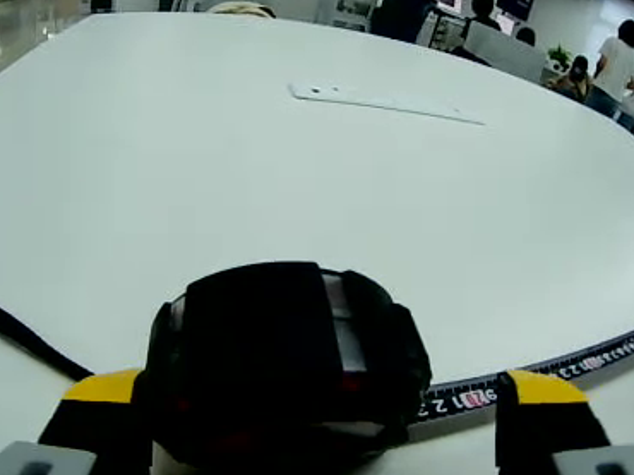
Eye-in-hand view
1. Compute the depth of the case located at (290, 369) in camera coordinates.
~3 inches
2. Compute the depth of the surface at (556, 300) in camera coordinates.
~9 inches
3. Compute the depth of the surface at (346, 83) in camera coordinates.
~19 inches
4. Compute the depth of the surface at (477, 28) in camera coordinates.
~59 inches
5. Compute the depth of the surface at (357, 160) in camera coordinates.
~13 inches
